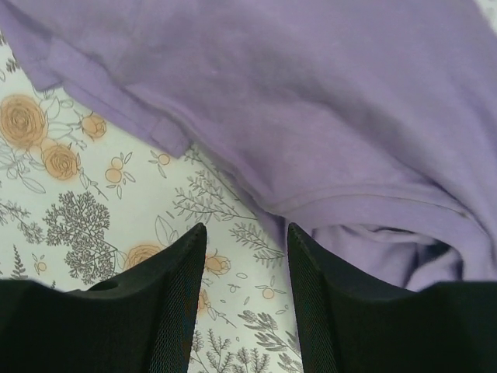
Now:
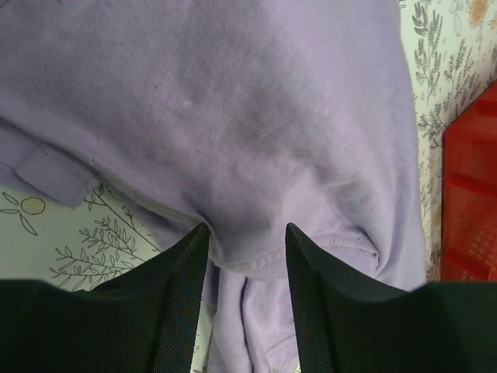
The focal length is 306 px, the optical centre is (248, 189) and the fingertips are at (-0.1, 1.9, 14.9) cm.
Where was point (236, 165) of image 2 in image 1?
[264, 115]
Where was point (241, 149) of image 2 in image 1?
[264, 101]
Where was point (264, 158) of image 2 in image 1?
[283, 104]
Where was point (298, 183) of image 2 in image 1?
[320, 122]
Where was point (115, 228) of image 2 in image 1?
[208, 178]
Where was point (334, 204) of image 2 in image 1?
[385, 152]
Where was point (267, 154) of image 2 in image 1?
[284, 101]
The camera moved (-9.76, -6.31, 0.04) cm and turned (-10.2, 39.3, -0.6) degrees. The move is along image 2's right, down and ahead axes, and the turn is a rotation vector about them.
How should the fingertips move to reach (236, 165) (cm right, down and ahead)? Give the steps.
In image 1: (264, 115)
Lens distortion: small
Corrected for the turn = (264, 115) rotated by (10.2, -39.3, 0.6) degrees = (16, 23)
Disparity in x = 16 - 236 = -220 px
Pixels from centre = 16 - 248 = -232 px
Depth = (focal length * move right - pixels from centre * move ahead) / disparity = (306 * (-9.76) - (-232) * 0.04) / (-220) = (-2986.56 - (-9.28)) / (-220) = -2977.28 / (-220) = 13.5 cm
Right of the camera = (x - centre x) * depth / focal length = (236 - 248) * 13.5 / 306 = -0.5 cm
Down from the camera = (y - centre y) * depth / focal length = (165 - 189) * 13.5 / 306 = -1.1 cm
From the fingertips = (right, down, depth) - fingertips = (-0.5, -1.1, 13.5) - (-0.1, 1.9, 14.9) = (-0.4, -3.0, -1.4) cm
Would closing now pinch that exact spot? no
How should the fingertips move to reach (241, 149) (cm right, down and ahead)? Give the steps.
In image 1: (264, 101)
Lens distortion: small
Corrected for the turn = (264, 101) rotated by (10.2, -39.3, 0.6) degrees = (15, 3)
Disparity in x = 15 - 241 = -226 px
Pixels from centre = 15 - 248 = -233 px
Depth = (focal length * move right - pixels from centre * move ahead) / disparity = (306 * (-9.76) - (-233) * 0.04) / (-226) = (-2986.56 - (-9.32)) / (-226) = -2977.24 / (-226) = 13.2 cm
Right of the camera = (x - centre x) * depth / focal length = (241 - 248) * 13.2 / 306 = -0.3 cm
Down from the camera = (y - centre y) * depth / focal length = (149 - 189) * 13.2 / 306 = -1.7 cm
From the fingertips = (right, down, depth) - fingertips = (-0.3, -1.7, 13.2) - (-0.1, 1.9, 14.9) = (-0.2, -3.6, -1.7) cm
Would closing now pinch that exact spot? no
